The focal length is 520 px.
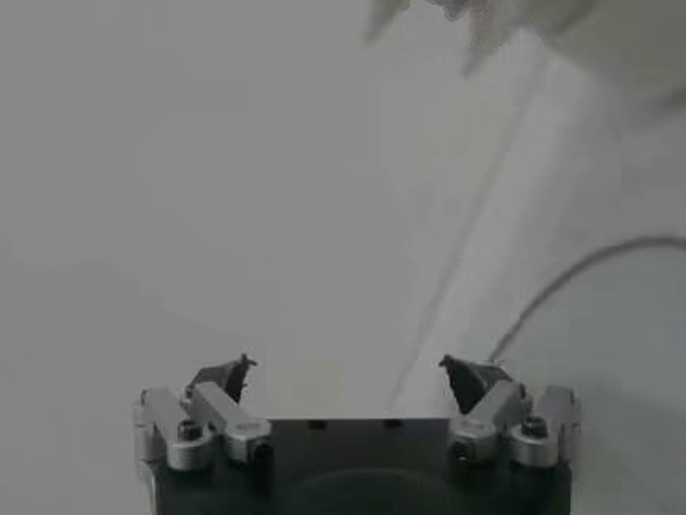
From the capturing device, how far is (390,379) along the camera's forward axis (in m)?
0.62

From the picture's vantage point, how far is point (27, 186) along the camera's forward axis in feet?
1.86

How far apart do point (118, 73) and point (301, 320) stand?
0.36 m

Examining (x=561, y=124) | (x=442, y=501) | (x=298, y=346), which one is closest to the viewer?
(x=442, y=501)

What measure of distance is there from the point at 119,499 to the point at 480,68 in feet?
2.16

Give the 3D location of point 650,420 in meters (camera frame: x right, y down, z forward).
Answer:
(0.142, 0.076, 0.248)

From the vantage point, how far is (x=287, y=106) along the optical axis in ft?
2.04

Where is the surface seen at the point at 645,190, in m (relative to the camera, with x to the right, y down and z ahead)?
(0.185, -0.041, 0.327)

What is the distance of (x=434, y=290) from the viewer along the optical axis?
639mm

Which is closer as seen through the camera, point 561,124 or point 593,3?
point 593,3

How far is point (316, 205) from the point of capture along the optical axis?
2.031 feet

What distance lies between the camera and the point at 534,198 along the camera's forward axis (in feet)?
1.68

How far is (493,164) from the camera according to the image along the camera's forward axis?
66.1 centimetres

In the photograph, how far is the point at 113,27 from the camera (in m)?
0.59

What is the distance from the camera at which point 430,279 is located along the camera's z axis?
0.64 metres

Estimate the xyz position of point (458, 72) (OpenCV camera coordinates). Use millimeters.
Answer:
(144, -232, 659)

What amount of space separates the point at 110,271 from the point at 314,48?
35.8 cm

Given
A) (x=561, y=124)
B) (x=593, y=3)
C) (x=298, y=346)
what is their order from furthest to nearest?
1. (x=298, y=346)
2. (x=561, y=124)
3. (x=593, y=3)

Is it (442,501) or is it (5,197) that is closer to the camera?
(442,501)

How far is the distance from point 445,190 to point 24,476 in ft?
1.90

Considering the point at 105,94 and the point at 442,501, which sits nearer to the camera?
the point at 442,501

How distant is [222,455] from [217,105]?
1.707 feet

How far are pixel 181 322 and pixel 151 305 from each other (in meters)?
0.04
